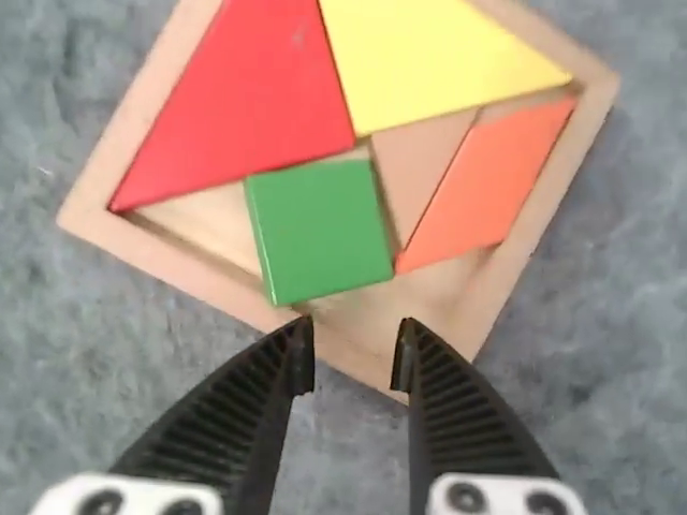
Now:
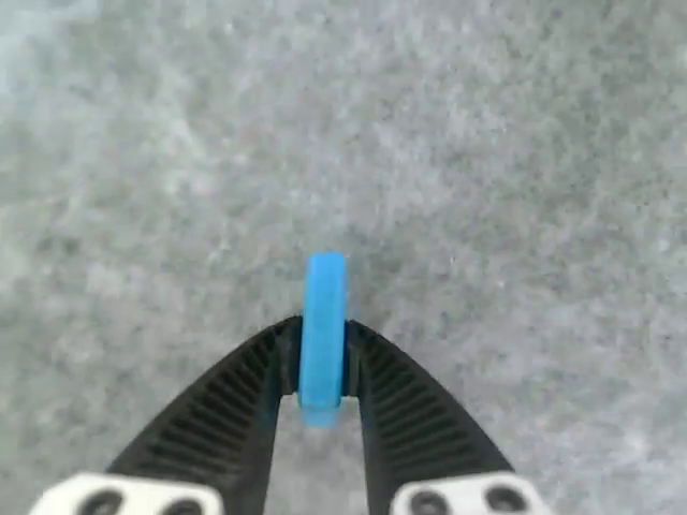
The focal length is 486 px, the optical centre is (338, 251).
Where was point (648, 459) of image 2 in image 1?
out of view
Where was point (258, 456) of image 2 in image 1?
on the gripper
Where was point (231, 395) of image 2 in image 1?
on the gripper
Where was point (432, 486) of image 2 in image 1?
on the gripper
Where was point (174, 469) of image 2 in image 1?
on the gripper
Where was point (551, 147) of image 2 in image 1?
out of view
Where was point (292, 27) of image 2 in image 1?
out of view
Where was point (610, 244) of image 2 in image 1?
out of view
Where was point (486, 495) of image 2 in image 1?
on the gripper
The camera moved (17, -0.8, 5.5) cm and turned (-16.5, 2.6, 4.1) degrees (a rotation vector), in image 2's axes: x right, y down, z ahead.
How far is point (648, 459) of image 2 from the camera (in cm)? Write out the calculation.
In image 1: out of view, so can't triangulate
Depth ≈ 19.0 cm
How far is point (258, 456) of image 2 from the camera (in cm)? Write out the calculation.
In image 1: it moves with the camera, so can't triangulate
Depth ≈ 8.6 cm
